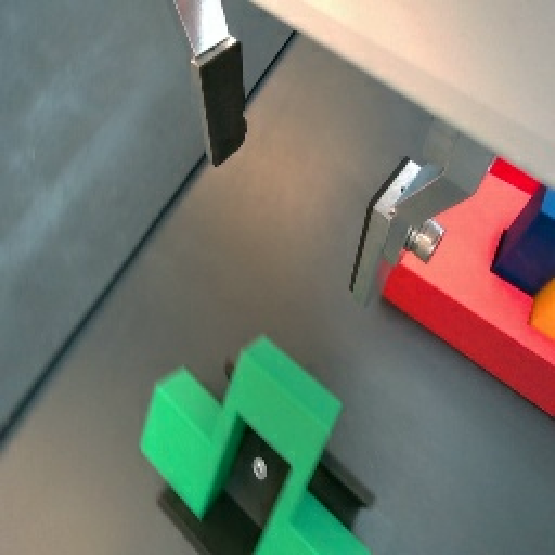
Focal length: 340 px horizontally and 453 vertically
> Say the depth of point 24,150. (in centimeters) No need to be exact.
Roughly 29 centimeters.
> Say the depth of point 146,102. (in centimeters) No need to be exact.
Roughly 34 centimeters.
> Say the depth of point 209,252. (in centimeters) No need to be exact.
Roughly 34 centimeters.
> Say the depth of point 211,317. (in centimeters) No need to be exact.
Roughly 31 centimeters.
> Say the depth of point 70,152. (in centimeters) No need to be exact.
Roughly 30 centimeters.
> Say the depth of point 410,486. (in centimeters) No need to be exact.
Roughly 25 centimeters.
